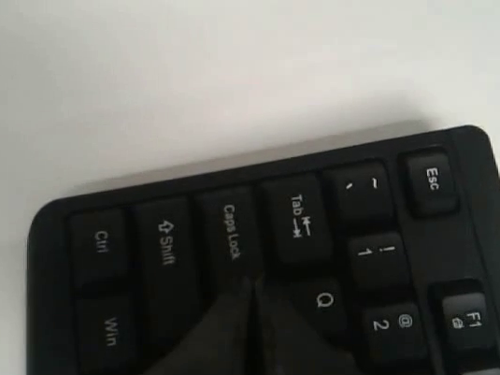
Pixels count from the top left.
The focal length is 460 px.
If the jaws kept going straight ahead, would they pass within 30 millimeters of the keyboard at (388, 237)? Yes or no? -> No.
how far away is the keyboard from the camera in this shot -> 125 millimeters.
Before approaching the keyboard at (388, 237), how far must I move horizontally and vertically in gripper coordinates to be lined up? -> Right by 37 millimeters; up by 22 millimeters.
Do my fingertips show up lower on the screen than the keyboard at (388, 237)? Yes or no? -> Yes.
